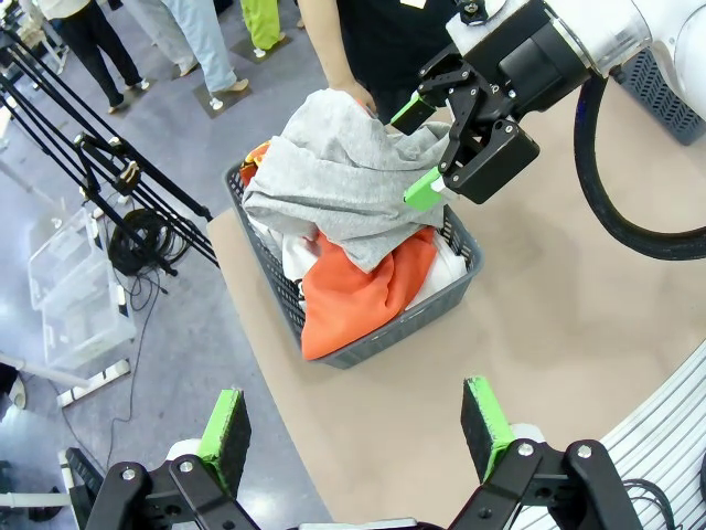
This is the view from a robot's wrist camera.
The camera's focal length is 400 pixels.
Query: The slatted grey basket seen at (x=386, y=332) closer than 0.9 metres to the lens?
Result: yes
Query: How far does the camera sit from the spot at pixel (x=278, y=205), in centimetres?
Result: ~39 centimetres
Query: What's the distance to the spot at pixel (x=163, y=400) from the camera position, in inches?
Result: ~57 inches
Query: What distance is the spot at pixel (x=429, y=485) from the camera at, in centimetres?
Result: ~44 centimetres
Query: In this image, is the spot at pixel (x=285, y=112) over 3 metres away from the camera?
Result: no
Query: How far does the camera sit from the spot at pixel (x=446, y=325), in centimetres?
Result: ~52 centimetres
